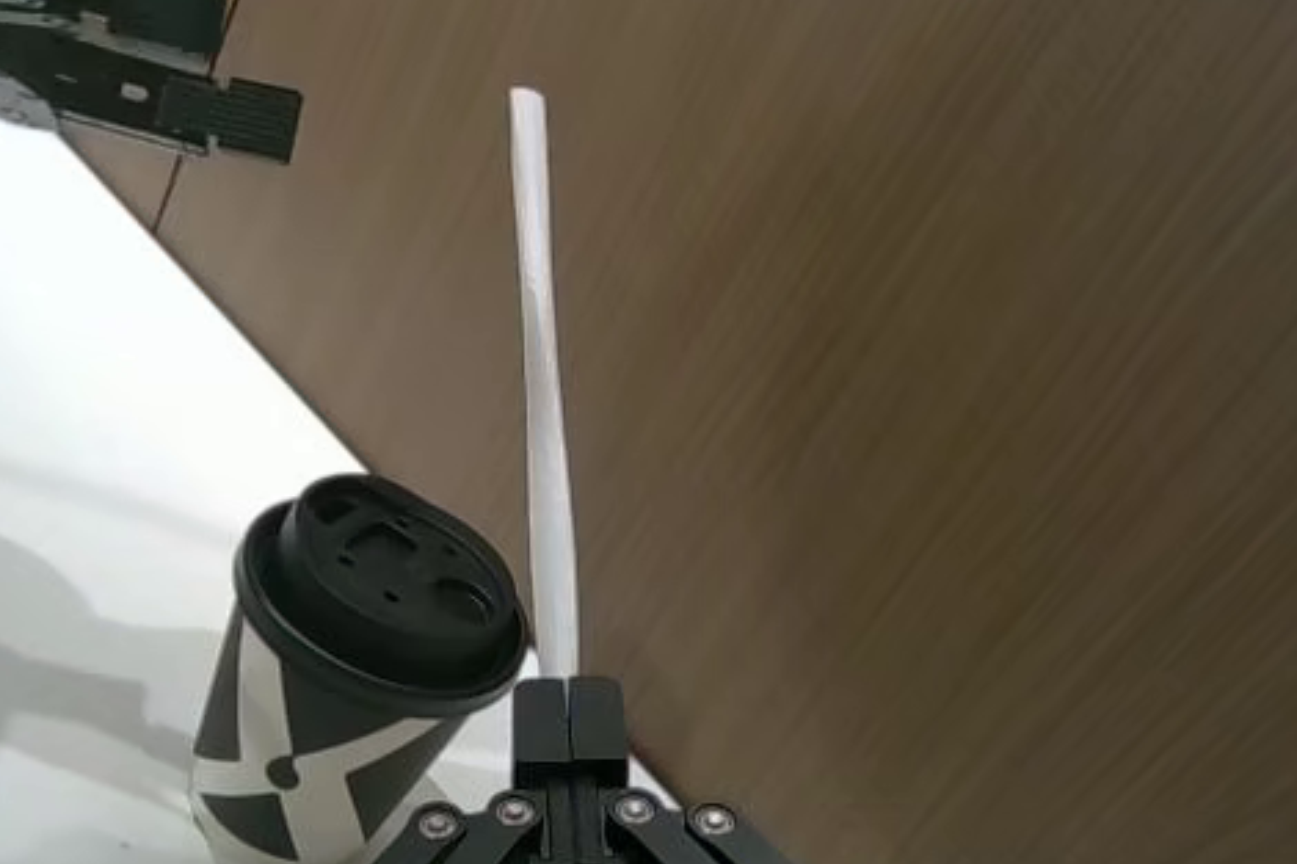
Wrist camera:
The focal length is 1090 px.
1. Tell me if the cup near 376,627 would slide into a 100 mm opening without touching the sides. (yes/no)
yes
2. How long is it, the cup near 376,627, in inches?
4.8 in
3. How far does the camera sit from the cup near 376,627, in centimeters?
28.8 cm
